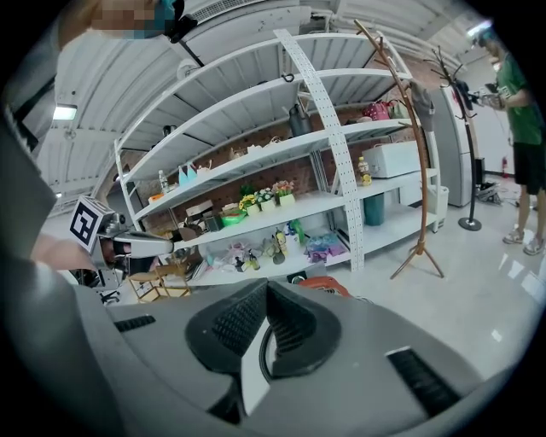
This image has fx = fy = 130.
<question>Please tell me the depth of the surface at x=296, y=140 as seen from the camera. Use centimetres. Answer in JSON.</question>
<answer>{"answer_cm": 68}</answer>
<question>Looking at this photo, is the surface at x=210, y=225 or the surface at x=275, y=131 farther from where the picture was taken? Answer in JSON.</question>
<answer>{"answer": "surface at x=275, y=131"}</answer>
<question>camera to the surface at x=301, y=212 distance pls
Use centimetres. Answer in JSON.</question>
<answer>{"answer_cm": 81}</answer>
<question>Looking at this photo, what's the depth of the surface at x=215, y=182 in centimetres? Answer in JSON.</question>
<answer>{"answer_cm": 117}</answer>
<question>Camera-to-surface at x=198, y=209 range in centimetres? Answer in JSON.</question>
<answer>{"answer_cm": 124}</answer>
